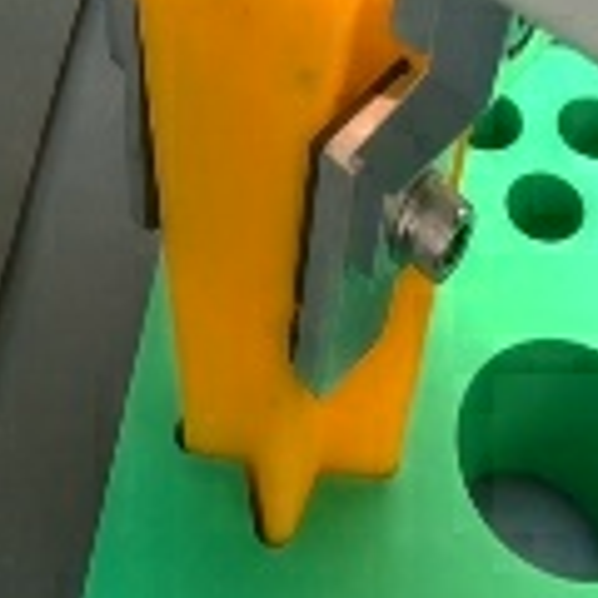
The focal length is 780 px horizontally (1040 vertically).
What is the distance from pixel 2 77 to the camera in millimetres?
319

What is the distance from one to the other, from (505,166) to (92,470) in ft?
0.477

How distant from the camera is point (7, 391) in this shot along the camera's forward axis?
0.267 meters

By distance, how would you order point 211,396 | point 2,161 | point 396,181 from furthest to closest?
point 2,161
point 211,396
point 396,181

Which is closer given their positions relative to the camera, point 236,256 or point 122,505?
point 236,256

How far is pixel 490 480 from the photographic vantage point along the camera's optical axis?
0.745 ft

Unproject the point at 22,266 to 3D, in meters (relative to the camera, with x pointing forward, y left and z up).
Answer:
(0.297, 0.108, 0.010)

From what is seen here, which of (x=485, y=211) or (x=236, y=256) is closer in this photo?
(x=236, y=256)

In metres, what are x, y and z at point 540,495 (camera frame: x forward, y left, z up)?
(0.227, -0.068, -0.042)

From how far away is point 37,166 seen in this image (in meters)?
0.325

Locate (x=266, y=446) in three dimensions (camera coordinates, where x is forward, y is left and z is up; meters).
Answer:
(0.165, 0.007, -0.024)

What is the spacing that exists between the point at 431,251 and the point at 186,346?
59 millimetres

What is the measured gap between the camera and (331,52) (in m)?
0.119

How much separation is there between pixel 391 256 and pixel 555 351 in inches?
3.80

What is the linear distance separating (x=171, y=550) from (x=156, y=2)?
0.093 meters

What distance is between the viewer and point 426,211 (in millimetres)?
121

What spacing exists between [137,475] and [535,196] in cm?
12.8

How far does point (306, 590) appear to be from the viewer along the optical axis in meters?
0.168

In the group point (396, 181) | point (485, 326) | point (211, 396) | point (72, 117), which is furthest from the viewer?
point (72, 117)

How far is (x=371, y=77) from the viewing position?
125 millimetres

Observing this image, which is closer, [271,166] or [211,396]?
[271,166]

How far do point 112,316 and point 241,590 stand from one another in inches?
5.40

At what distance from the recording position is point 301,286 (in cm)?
13.9
